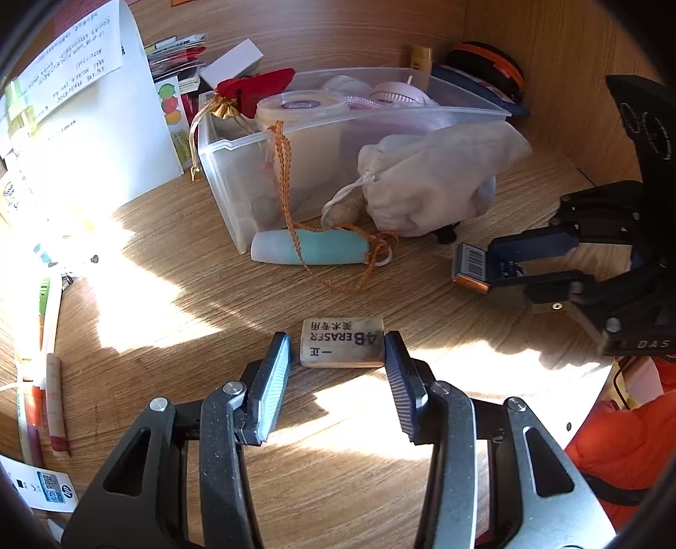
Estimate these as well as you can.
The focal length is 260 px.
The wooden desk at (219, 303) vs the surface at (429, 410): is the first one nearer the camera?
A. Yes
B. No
B.
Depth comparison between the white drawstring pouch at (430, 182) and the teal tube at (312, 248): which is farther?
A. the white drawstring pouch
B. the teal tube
B.
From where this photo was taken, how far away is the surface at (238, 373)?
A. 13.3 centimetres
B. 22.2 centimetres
A.
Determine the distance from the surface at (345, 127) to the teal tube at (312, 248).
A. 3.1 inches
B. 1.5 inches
A.
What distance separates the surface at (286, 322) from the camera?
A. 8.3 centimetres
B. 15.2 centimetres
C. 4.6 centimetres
B.
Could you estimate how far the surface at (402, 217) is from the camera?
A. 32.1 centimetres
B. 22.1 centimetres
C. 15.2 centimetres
C.
